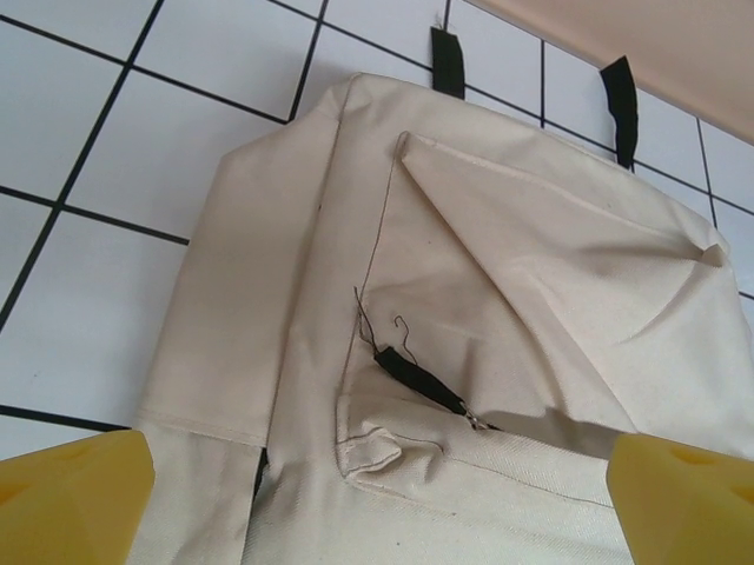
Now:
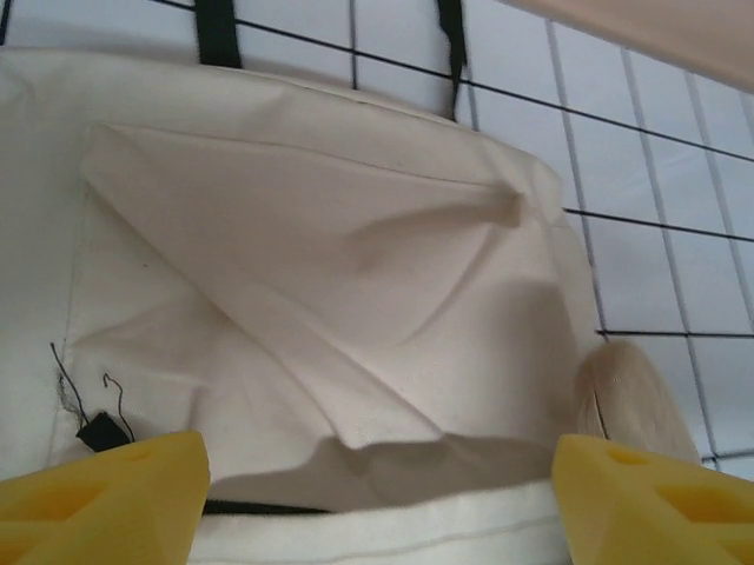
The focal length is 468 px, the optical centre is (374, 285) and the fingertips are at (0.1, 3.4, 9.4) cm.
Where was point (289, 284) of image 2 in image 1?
[544, 273]
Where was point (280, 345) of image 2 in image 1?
[535, 320]
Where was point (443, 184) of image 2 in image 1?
[641, 227]
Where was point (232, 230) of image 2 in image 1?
[500, 226]
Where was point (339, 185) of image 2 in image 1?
[570, 211]
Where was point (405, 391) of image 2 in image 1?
[615, 387]
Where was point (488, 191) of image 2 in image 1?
[676, 240]
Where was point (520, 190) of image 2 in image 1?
[700, 246]
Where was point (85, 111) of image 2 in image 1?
[404, 123]
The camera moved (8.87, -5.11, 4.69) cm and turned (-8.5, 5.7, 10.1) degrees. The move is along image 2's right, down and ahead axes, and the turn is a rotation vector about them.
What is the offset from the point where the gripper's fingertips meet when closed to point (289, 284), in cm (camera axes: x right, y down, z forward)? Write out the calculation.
Same point in image 1: (544, 273)
Lens distortion: small
Without the rotation = (544, 273) rotated by (8.5, -5.7, -10.1) degrees = (485, 179)
Disparity in x = 485 - 289 = 196 px
Pixels from centre = 485 - 374 = 111 px
Depth = (focal length × move right - pixels from centre × move ahead) / disparity = (468 × 8.87 - 111 × 4.69) / 196 = (4151.16 - 520.59) / 196 = 3630.57 / 196 = 18.5 cm
Right of the camera = (x - centre x) × depth / focal length = (289 - 374) × 18.5 / 468 = -3.4 cm
Down from the camera = (y - centre y) × depth / focal length = (284 - 285) × 18.5 / 468 = 0.0 cm
Offset = (right, down, depth) - fingertips = (-3.4, 0.0, 18.5) - (0.1, 3.4, 9.4) = (-3.5, -3.4, 9.1) cm
Between the fingers? no
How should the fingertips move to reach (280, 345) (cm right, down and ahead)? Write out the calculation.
Same point in image 1: (535, 320)
Lens distortion: small
Without the rotation = (535, 320) rotated by (8.5, -5.7, -10.1) degrees = (483, 227)
Disparity in x = 483 - 280 = 203 px
Pixels from centre = 483 - 374 = 109 px
Depth = (focal length × move right - pixels from centre × move ahead) / disparity = (468 × 8.87 - 109 × 4.69) / 203 = (4151.16 - 511.21) / 203 = 3639.95 / 203 = 17.9 cm
Right of the camera = (x - centre x) × depth / focal length = (280 - 374) × 17.9 / 468 = -3.6 cm
Down from the camera = (y - centre y) × depth / focal length = (345 - 285) × 17.9 / 468 = 2.3 cm
Offset = (right, down, depth) - fingertips = (-3.6, 2.3, 17.9) - (0.1, 3.4, 9.4) = (-3.7, -1.1, 8.5) cm
Between the fingers? no
